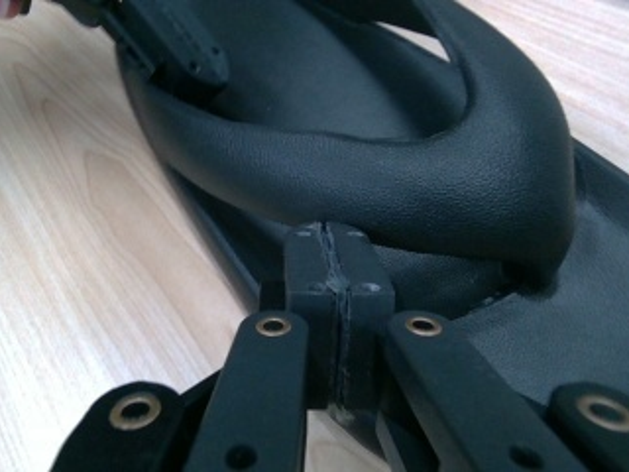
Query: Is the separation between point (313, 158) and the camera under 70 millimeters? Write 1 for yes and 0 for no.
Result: 0
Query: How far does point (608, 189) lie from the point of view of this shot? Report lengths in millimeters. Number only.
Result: 130
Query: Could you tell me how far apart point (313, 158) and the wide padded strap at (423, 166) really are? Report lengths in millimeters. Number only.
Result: 26
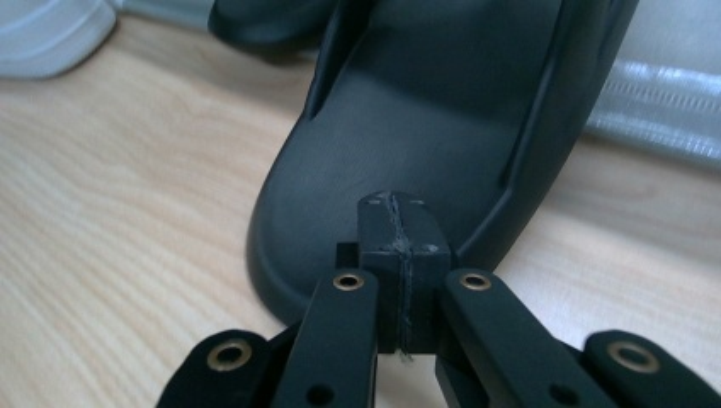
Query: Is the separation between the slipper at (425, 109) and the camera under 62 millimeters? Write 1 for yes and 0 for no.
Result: 0
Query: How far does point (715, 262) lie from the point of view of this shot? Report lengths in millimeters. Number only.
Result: 121
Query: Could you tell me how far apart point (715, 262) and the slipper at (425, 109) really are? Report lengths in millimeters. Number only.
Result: 111
